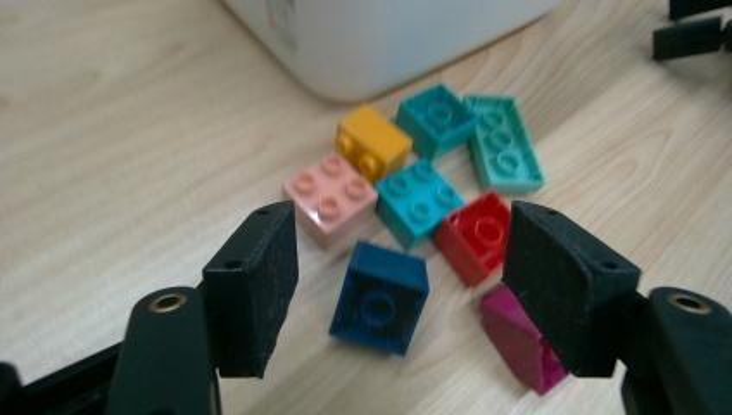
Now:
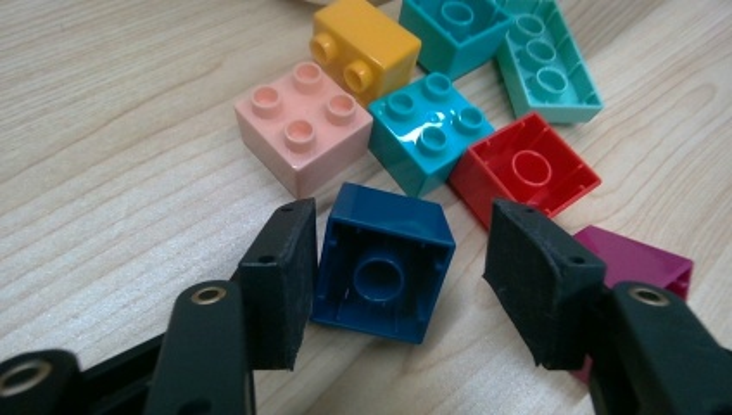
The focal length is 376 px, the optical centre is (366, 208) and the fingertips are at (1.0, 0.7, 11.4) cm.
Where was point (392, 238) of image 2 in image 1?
[388, 283]
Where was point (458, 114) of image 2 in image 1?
[438, 192]
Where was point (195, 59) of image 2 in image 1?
[247, 142]
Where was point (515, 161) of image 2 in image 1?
[477, 226]
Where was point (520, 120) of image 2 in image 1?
[482, 196]
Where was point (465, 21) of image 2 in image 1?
[445, 119]
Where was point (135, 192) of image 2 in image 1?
[209, 245]
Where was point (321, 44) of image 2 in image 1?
[343, 142]
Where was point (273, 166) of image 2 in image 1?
[310, 231]
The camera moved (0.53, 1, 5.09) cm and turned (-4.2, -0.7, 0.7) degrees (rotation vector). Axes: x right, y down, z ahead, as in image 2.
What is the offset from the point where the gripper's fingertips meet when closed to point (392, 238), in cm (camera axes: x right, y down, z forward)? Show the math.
Match in image 1: (388, 283)
Lens distortion: small, but there's too little parallax to triangulate reliably
Estimated depth ≈ 9.0 cm
Right of the camera = (x − centre x) × depth / focal length = (392 − 366) × 9.0 / 376 = 0.6 cm
Down from the camera = (y − centre y) × depth / focal length = (238 − 208) × 9.0 / 376 = 0.7 cm
From the fingertips = (right, down, depth) − fingertips = (0.6, 0.7, 9.0) − (1.0, 0.7, 11.4) = (-0.4, 0.0, -2.4) cm
Is that point where the fingertips would close? yes
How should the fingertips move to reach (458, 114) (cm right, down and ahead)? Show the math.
Match in image 1: (438, 192)
Lens distortion: small
With the camera's turn undone = (438, 192) rotated by (4.2, 0.7, -0.7) degrees = (443, 163)
Disparity in y = 163 − 114 = 49 px
Pixels from centre = 163 − 208 = -45 px
Depth = (focal length × move down − pixels from centre × move ahead) / disparity = (376 × 1 − (-45) × 5.09) / 49 = (376 − (-229.05)) / 49 = 605.05 / 49 = 12.3 cm
Right of the camera = (x − centre x) × depth / focal length = (458 − 366) × 12.3 / 376 = 3.0 cm
Down from the camera = (y − centre y) × depth / focal length = (114 − 208) × 12.3 / 376 = -3.1 cm
From the fingertips = (right, down, depth) − fingertips = (3.0, -3.1, 12.3) − (1.0, 0.7, 11.4) = (2.0, -3.8, 0.9) cm
Is that point where the fingertips would close? no
